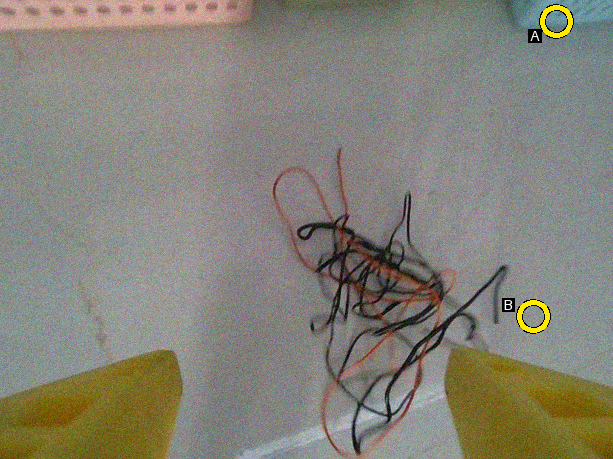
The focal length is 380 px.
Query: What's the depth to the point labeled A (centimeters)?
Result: about 33.4 centimetres
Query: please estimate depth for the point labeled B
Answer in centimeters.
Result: about 30.0 centimetres
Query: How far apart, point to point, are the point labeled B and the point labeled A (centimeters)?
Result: about 26.2 centimetres
